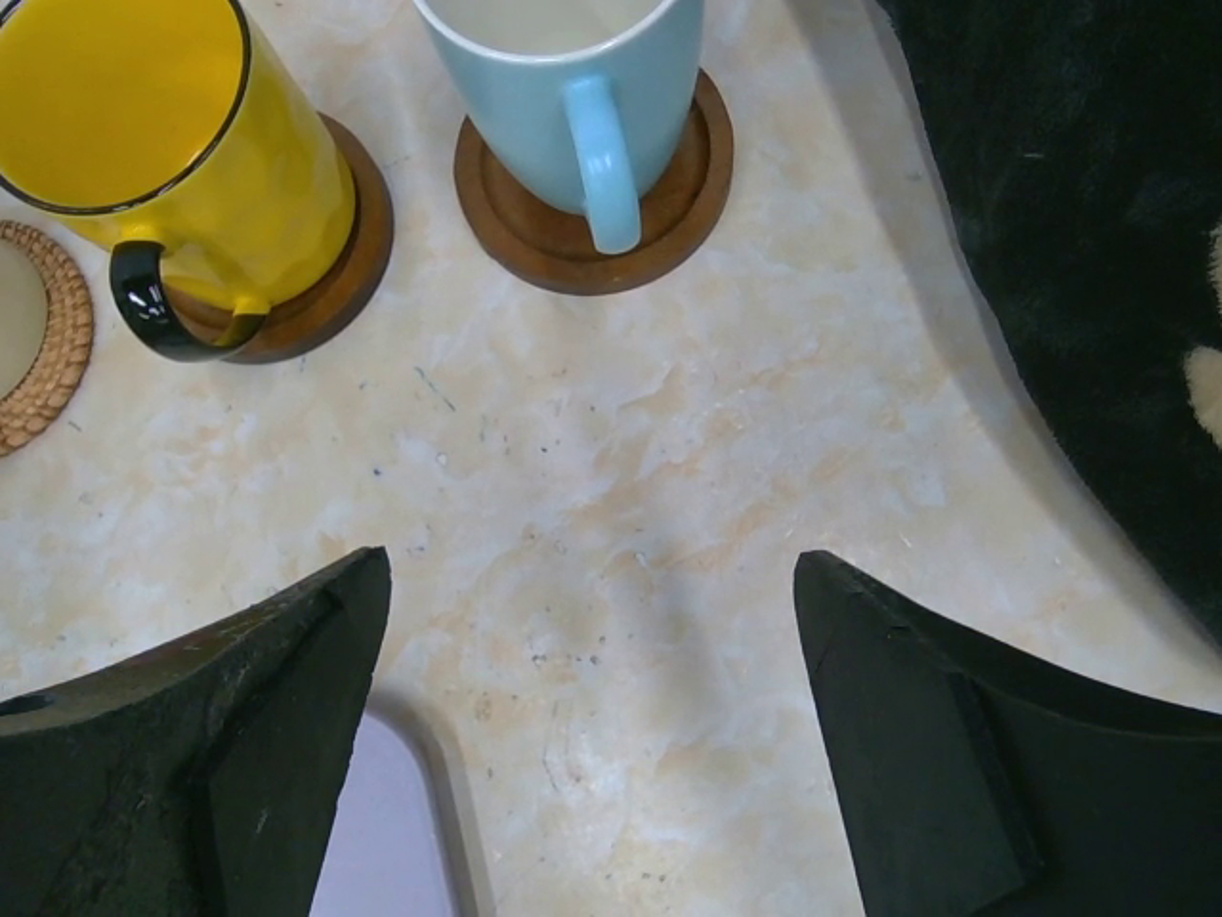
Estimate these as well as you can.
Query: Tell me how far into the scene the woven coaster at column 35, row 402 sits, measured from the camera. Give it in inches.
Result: 12 inches
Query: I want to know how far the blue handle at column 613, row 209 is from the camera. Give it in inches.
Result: 8 inches
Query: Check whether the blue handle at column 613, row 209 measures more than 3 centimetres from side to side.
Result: no
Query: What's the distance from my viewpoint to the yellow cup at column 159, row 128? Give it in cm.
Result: 27 centimetres
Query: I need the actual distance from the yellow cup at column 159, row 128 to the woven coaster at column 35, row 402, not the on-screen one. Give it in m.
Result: 0.12 metres
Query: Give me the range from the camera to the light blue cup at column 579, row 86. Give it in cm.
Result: 19 centimetres
